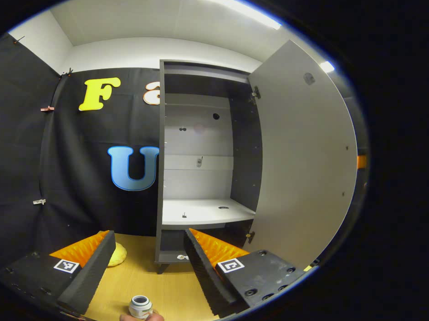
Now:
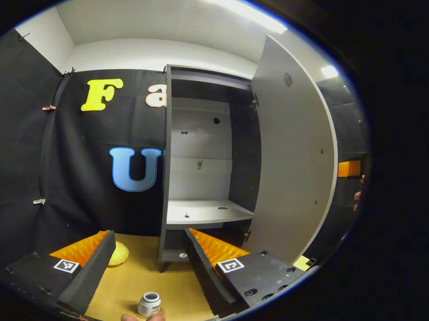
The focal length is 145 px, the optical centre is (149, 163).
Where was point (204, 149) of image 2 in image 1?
[204, 146]
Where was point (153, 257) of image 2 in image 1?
[150, 258]
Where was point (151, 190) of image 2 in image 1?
[150, 189]
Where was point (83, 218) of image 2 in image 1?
[83, 218]
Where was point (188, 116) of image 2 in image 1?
[186, 112]
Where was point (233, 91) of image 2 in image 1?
[231, 85]
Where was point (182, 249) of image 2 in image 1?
[181, 250]
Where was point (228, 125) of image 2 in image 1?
[229, 121]
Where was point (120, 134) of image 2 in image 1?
[118, 133]
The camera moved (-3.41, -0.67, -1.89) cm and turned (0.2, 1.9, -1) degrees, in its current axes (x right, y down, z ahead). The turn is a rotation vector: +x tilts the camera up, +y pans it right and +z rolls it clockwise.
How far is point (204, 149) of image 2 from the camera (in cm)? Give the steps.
In image 1: (204, 146)
Lens distortion: small
Without the rotation = (204, 146) rotated by (-0.2, -1.9, 1) degrees = (199, 148)
Parallax in x = 199 - 204 = -5 px, too small to triangulate
Estimated depth ≈ 71.1 cm
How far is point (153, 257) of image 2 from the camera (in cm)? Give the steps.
In image 1: (150, 258)
Lens distortion: too large to triangulate
Estimated depth ≈ 62.7 cm
